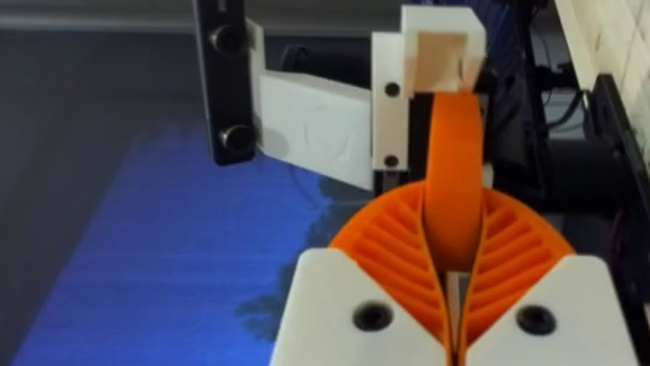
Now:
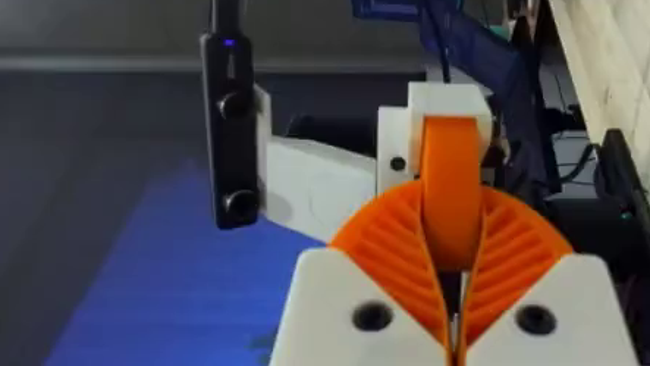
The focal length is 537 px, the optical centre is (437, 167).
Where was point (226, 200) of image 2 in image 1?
[222, 135]
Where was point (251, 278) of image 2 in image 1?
[238, 239]
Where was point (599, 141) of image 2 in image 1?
[589, 87]
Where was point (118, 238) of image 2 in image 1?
[102, 198]
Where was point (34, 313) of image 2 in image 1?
[18, 272]
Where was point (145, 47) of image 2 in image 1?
[126, 4]
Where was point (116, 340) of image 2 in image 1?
[103, 298]
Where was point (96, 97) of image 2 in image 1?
[75, 55]
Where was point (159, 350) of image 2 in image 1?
[146, 309]
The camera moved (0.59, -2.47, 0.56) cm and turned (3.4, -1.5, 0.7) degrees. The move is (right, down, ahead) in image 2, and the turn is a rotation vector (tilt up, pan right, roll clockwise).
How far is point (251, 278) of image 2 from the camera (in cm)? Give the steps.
In image 1: (238, 239)
Lens distortion: small
Corrected for the turn = (238, 239) rotated by (-3.4, 1.5, -0.7) degrees = (253, 273)
Shift in y = 273 − 278 = -5 px, too small to triangulate
Depth ≈ 294.1 cm
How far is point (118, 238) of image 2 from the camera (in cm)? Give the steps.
In image 1: (102, 198)
Lens distortion: small
Corrected for the turn = (102, 198) rotated by (-3.4, 1.5, -0.7) degrees = (120, 233)
Shift in y = 233 − 238 = -5 px, too small to triangulate
Depth ≈ 303.3 cm
